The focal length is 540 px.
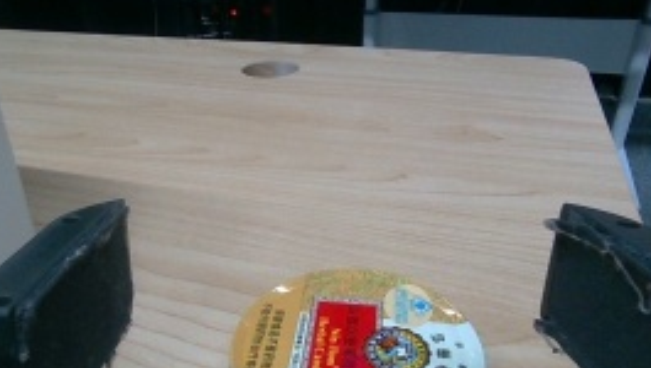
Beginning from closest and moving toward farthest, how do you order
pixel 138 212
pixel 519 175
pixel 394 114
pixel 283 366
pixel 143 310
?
pixel 283 366
pixel 143 310
pixel 138 212
pixel 519 175
pixel 394 114

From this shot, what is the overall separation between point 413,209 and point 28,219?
0.175 m

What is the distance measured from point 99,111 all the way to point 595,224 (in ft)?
1.192

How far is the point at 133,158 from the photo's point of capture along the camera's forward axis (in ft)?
1.023

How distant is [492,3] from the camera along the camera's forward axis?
68.61 inches

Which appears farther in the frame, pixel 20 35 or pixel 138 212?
pixel 20 35

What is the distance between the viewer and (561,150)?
32.0cm

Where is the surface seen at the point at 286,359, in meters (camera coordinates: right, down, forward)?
(-0.011, 0.048, 0.144)

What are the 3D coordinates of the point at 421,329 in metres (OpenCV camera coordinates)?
(0.027, 0.042, 0.154)

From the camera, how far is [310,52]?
512 millimetres

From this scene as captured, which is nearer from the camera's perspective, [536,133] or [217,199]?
[217,199]

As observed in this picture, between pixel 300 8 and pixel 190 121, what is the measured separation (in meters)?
1.648

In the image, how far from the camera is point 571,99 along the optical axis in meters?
0.395

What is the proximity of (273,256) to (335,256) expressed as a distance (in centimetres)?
2.6

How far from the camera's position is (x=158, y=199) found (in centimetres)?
26.9

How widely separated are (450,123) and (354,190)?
111 millimetres

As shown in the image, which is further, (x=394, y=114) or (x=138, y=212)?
(x=394, y=114)

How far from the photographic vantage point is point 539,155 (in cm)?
31.6

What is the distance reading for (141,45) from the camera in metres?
0.549

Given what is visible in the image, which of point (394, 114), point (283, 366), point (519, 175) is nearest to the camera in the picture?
point (283, 366)

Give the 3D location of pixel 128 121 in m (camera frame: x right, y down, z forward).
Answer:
(-0.137, -0.044, 0.364)

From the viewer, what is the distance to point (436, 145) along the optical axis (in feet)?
1.072
